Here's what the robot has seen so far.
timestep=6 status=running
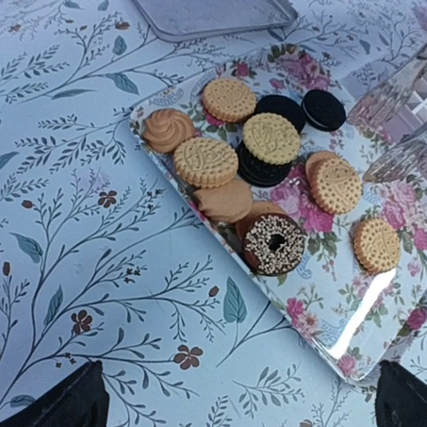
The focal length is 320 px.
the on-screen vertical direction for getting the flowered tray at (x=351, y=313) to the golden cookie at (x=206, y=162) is up
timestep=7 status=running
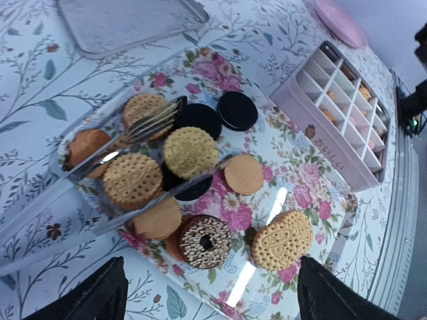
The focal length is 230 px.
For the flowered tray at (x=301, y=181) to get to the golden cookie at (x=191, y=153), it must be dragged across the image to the left.
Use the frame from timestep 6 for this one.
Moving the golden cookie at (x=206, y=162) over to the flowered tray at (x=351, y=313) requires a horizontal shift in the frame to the right.
